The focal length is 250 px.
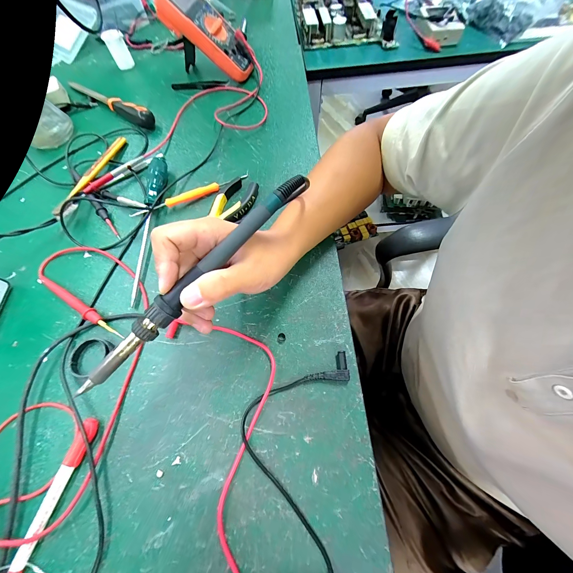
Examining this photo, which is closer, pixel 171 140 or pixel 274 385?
pixel 274 385

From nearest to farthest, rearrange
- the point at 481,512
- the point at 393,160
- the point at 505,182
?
the point at 505,182, the point at 393,160, the point at 481,512

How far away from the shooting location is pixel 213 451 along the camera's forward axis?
0.797 feet

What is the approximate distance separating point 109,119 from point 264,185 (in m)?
0.339

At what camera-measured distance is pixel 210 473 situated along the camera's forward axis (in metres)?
0.235

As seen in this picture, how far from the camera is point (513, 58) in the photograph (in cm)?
20.2

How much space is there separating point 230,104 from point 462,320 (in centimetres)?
50.9

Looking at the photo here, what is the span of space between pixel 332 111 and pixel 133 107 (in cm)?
142.6

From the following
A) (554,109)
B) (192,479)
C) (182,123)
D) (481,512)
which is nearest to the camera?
(554,109)

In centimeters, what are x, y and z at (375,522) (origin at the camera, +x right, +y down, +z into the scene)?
(7.6, 20.0, 21.4)

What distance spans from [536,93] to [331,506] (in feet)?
1.173

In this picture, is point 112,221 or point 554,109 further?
point 112,221

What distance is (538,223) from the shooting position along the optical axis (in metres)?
0.194

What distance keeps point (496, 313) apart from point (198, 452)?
1.027 ft

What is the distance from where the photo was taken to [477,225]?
23.7 cm

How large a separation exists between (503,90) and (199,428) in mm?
393

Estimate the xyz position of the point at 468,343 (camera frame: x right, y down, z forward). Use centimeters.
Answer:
(19.1, 5.9, 26.5)

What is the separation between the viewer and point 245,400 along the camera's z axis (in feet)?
0.853

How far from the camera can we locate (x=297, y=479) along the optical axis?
229 millimetres

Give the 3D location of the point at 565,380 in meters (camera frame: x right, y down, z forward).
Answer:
(0.207, 0.070, 0.187)

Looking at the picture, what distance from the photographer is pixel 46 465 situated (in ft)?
0.808

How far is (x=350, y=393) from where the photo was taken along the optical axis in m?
0.257

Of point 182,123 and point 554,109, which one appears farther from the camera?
point 182,123
